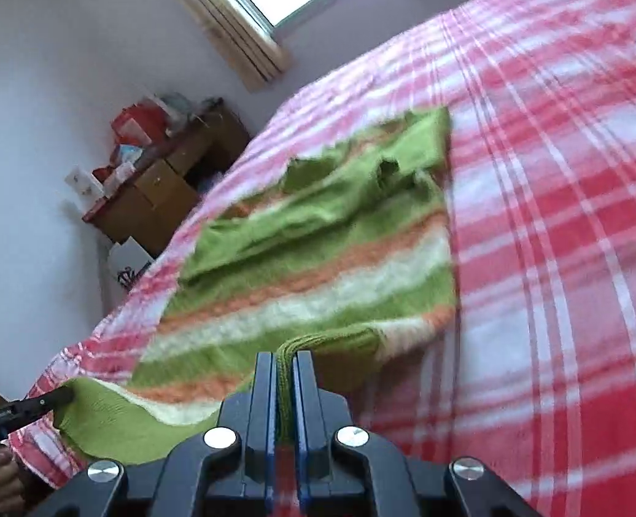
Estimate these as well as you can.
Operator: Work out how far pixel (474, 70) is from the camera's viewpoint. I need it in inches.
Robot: Maybe 20.4in.
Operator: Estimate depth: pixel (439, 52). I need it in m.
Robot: Maybe 0.728m.
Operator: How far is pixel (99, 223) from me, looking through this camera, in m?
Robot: About 2.032m from the camera.
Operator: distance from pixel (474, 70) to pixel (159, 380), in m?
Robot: About 0.643m.
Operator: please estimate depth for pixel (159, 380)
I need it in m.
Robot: Pixel (159, 380) sits about 0.401m away.
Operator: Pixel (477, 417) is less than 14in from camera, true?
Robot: Yep
